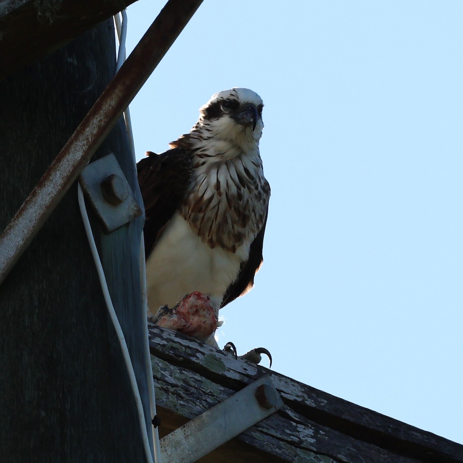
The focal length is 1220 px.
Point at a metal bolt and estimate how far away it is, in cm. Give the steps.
Location: (115, 189)
Endpoints: (109, 175), (120, 203)
Size in pixels = √((120 - 109)² + (203 - 175)²) = 30 px
True size ≈ 4.8 cm
Distance = focal length · true size / size in pixels = 1220 · 4.8 / 30 = 195.2 cm
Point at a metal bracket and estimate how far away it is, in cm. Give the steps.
Location: (109, 192)
Endpoints: (94, 161), (124, 224)
Size in pixels = √((124 - 94)² + (224 - 161)²) = 70 px
True size ≈ 11.0 cm
Distance = focal length · true size / size in pixels = 1220 · 11.0 / 70 = 191.7 cm
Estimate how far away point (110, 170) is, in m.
1.94
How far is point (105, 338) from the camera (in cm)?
188.9
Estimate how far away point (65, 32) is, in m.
1.89
